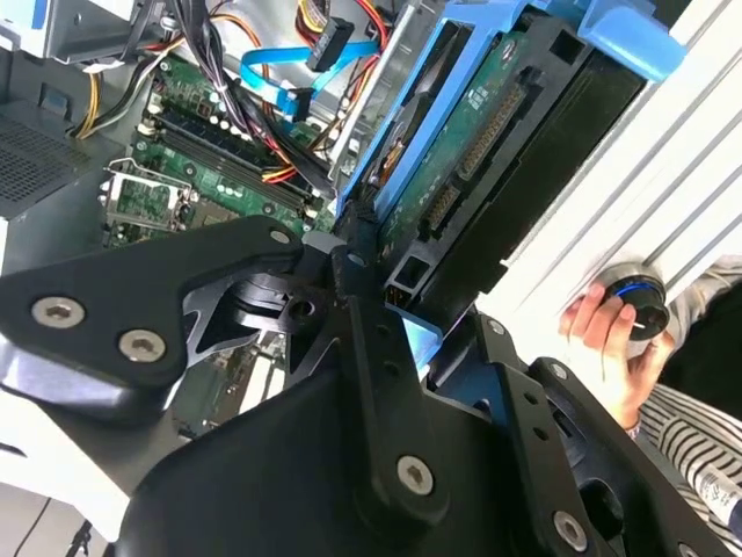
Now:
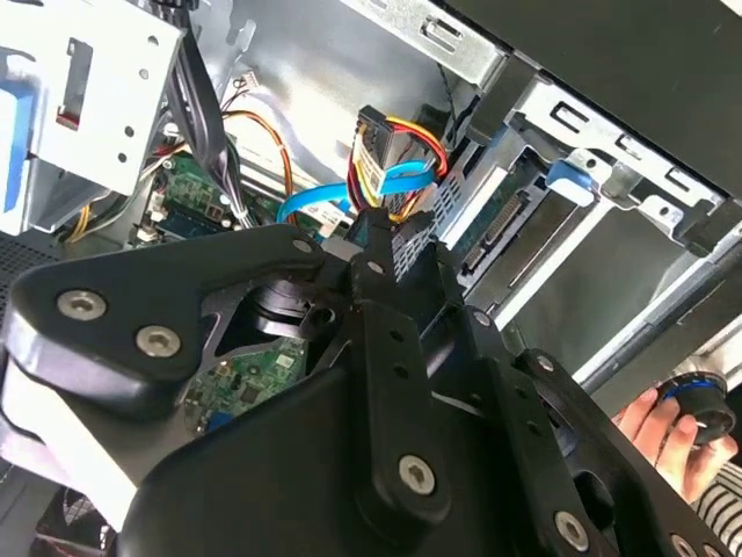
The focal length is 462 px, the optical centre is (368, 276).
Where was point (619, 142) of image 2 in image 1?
out of view
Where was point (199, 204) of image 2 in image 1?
[191, 104]
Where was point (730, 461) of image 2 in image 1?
[693, 395]
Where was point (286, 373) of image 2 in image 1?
hidden
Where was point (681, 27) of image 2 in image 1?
out of view
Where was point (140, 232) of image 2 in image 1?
[140, 126]
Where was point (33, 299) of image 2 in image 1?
on the gripper
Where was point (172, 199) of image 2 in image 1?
[168, 99]
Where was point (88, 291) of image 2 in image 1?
on the gripper
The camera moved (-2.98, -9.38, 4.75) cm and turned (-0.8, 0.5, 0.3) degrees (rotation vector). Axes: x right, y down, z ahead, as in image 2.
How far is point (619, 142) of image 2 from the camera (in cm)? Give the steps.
In image 1: out of view, so can't triangulate
Depth ~ 14.3 cm
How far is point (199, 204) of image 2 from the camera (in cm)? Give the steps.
In image 1: (191, 104)
Lens distortion: small
Without the rotation = (191, 104) rotated by (0.8, -0.5, -0.3) degrees = (184, 97)
Shift in y = 97 - 204 = -107 px
Pixels from centre = 97 - 276 = -179 px
Depth = (focal length * move down - pixels from centre * move ahead) / shift = (462 * (-9.38) - (-179) * 4.75) / (-107) = (-4333.56 - (-850.25)) / (-107) = -3483.31 / (-107) = 32.6 cm
